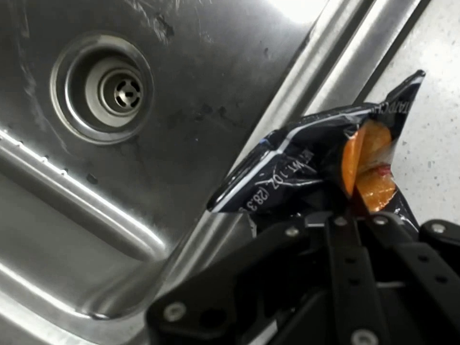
[request] Which has fewer pixel columns between it and the image's right edge: the black packet at (283, 183) or the drain at (100, 75)?
[reply] the black packet
[request] If a robot misplaced the black packet at (283, 183) onto the drain at (100, 75)'s location, which direction in the image fixes it, right or left?
[reply] right
[request] If the arm drove the camera straight at either of the black packet at (283, 183) or the drain at (100, 75) at the same speed, which would leave less time to stop before impact?
[reply] the black packet
[request] Which of the black packet at (283, 183) or the drain at (100, 75) could a straight wire from the camera reach only using the longer length?
[reply] the drain
